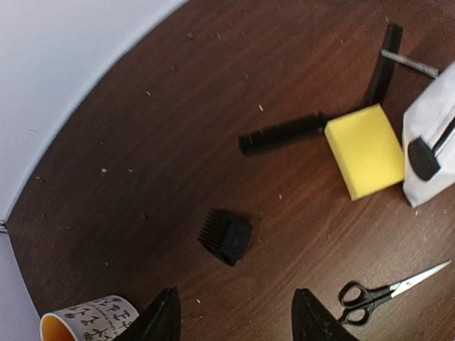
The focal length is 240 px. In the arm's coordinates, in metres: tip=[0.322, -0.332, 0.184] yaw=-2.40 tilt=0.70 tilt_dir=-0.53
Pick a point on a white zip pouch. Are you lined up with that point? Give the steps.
White zip pouch: pixel (429, 123)
Going straight down, the gripper lands at: (273, 260)
Gap right in the image ≈ 0.146 m
Gap up in the image ≈ 0.108 m
Image right, in the arm's axes = (cos(yaw), sin(yaw)) = (cos(-2.40), sin(-2.40)) = (-0.737, -0.675)
Image up, in the arm's axes = (-sin(yaw), cos(yaw)) = (0.675, -0.737)
Move = gap right · image right + gap up · image up = 0.146 · (-0.737, -0.675) + 0.108 · (0.675, -0.737) = (-0.035, -0.178) m
Goal = tip + move = (0.322, -0.332) + (-0.035, -0.178) = (0.287, -0.510) m
Length of the move = √((-0.035)² + (-0.178)²) = 0.181 m
Lined up (within 0.02 m)? 0.181 ≥ 0.02, so no
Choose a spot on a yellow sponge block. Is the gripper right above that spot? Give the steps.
Yellow sponge block: pixel (364, 143)
Going straight down, the gripper lands at: (273, 260)
Gap right in the image ≈ 0.102 m
Gap up in the image ≈ 0.116 m
Image right, in the arm's axes = (cos(yaw), sin(yaw)) = (cos(-2.40), sin(-2.40)) = (-0.737, -0.675)
Image up, in the arm's axes = (-sin(yaw), cos(yaw)) = (0.675, -0.737)
Move = gap right · image right + gap up · image up = 0.102 · (-0.737, -0.675) + 0.116 · (0.675, -0.737) = (0.003, -0.154) m
Goal = tip + move = (0.322, -0.332) + (0.003, -0.154) = (0.325, -0.486) m
Length of the move = √(0.003² + (-0.154)²) = 0.154 m
Lined up (within 0.02 m)? 0.154 ≥ 0.02, so no
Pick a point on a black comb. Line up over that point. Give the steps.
Black comb: pixel (225, 234)
Going straight down, the gripper lands at: (273, 260)
Gap right in the image ≈ -0.054 m
Gap up in the image ≈ 0.030 m
Image right, in the arm's axes = (cos(yaw), sin(yaw)) = (cos(-2.40), sin(-2.40)) = (-0.737, -0.675)
Image up, in the arm's axes = (-sin(yaw), cos(yaw)) = (0.675, -0.737)
Move = gap right · image right + gap up · image up = -0.054 · (-0.737, -0.675) + 0.030 · (0.675, -0.737) = (0.060, 0.014) m
Goal = tip + move = (0.322, -0.332) + (0.060, 0.014) = (0.382, -0.318) m
Length of the move = √(0.060² + 0.014²) = 0.062 m
Lined up already (within 0.02 m)? 0.062 ≥ 0.02, so no
